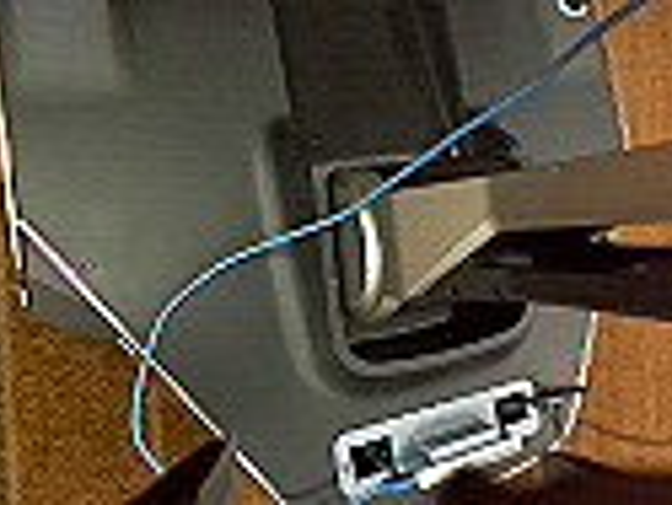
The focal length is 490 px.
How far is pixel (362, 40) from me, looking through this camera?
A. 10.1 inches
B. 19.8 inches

B.

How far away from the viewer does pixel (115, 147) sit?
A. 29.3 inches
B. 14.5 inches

B.

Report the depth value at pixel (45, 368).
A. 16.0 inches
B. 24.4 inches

B.

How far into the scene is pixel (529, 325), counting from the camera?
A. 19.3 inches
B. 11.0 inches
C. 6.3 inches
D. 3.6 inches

A.

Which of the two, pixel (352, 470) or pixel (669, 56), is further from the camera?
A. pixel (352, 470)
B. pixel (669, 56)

B.

